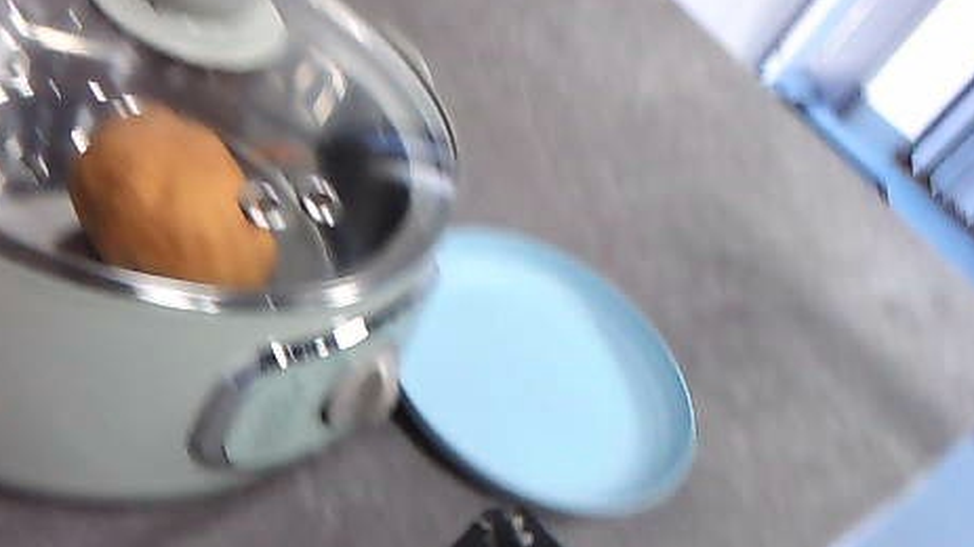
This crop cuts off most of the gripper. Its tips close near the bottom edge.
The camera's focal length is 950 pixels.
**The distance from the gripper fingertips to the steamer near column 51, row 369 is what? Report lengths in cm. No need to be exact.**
It's 22 centimetres.

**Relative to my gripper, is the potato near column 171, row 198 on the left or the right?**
Going by the photo, left.

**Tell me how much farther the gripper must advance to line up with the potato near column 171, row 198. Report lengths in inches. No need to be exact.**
The potato near column 171, row 198 is 10 inches ahead.

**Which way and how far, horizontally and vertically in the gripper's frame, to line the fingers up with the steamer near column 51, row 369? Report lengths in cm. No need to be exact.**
Shift 14 centimetres to the left and 4 centimetres down.

